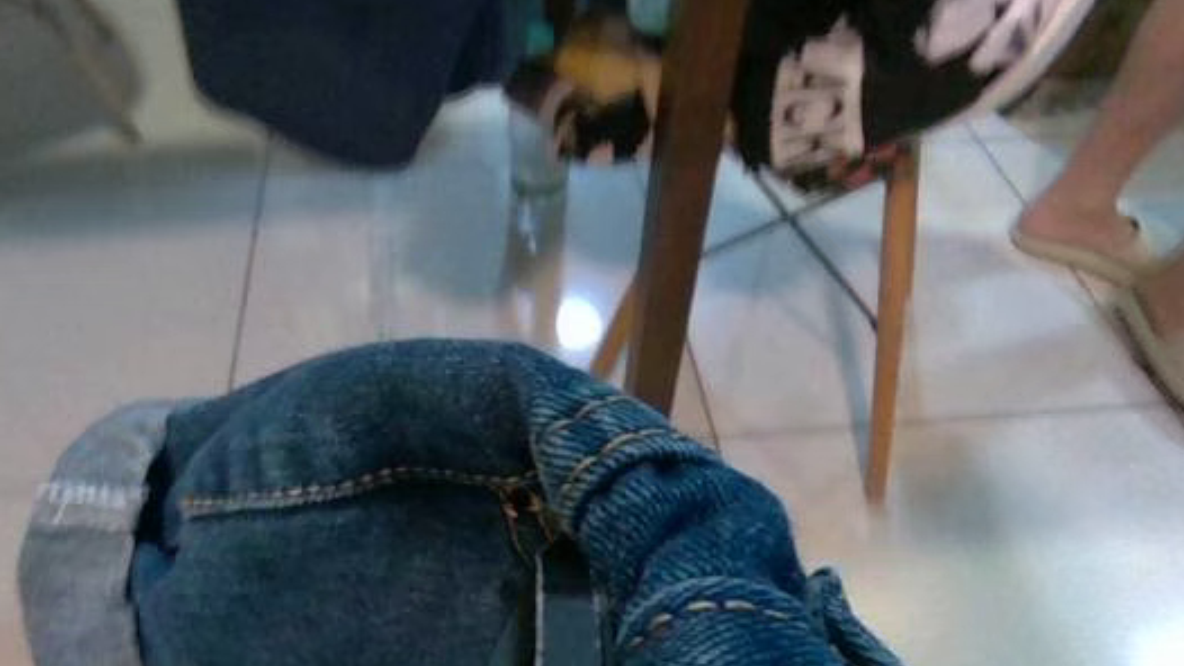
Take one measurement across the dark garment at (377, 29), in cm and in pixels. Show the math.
Real size ≈ 17.9 cm
Edges: (185, 29), (503, 29)
Apparent size = 503 - 185 = 318 px
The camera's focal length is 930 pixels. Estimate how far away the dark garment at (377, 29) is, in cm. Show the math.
Distance = focal length × real size / apparent size = 930 × 17.9 / 318 = 52.3 cm
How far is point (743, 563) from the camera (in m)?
0.090
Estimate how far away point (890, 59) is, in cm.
63.1
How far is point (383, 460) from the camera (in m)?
0.135
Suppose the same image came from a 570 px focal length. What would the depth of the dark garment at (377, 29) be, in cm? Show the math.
Distance = focal length × real size / apparent size = 570 × 17.9 / 318 = 32.1 cm
